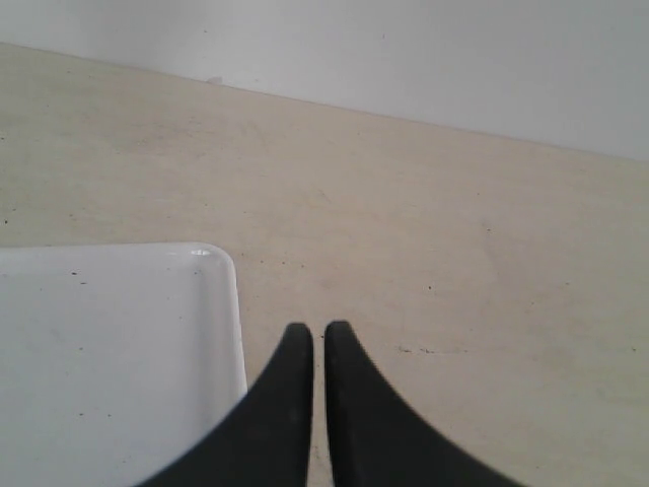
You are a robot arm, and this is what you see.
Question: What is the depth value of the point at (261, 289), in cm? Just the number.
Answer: 37.4

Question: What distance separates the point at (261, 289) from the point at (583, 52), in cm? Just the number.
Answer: 48.5

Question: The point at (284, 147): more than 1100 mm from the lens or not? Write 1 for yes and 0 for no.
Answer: 0

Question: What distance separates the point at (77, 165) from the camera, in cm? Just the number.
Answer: 47.4

